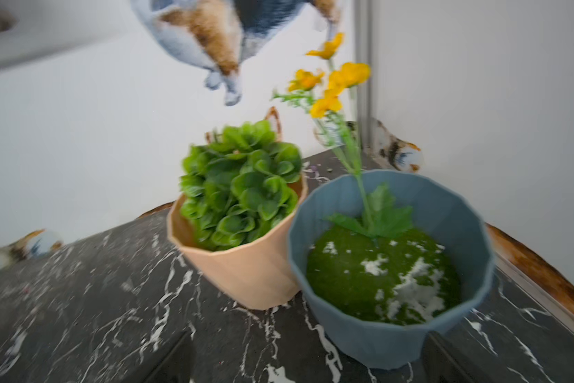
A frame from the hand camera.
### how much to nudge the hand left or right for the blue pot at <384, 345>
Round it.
Right 4 centimetres

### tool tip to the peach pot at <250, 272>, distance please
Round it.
12 centimetres

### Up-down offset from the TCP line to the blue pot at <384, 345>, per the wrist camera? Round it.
Down 4 centimetres

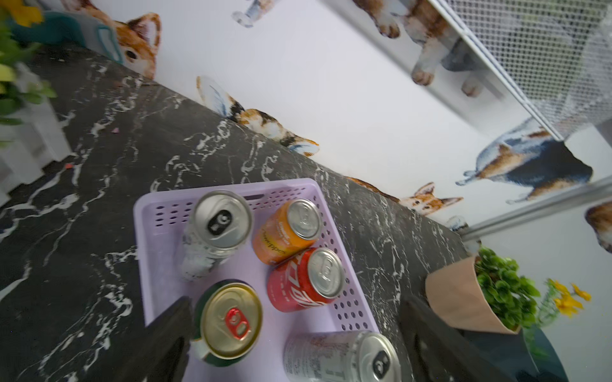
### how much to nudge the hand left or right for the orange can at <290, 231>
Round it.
Left 1 centimetre

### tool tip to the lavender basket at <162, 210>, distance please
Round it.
22 centimetres

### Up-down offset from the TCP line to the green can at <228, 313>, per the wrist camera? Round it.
Down 9 centimetres

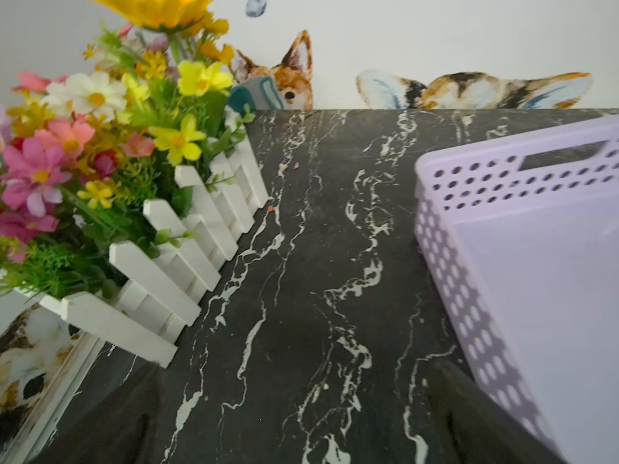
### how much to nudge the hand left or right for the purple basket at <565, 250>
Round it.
Right 24 centimetres

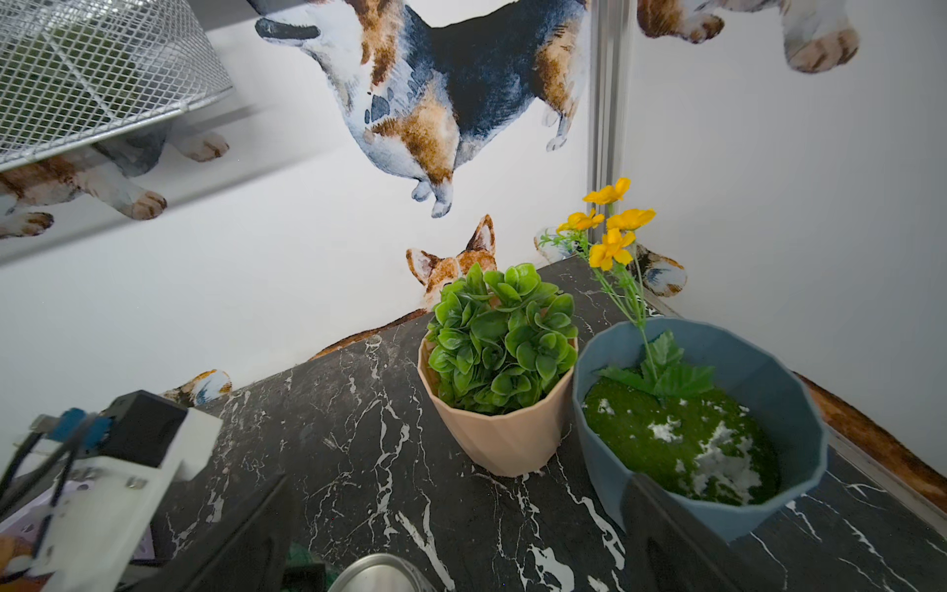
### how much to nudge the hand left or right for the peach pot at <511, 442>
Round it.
Right 4 centimetres

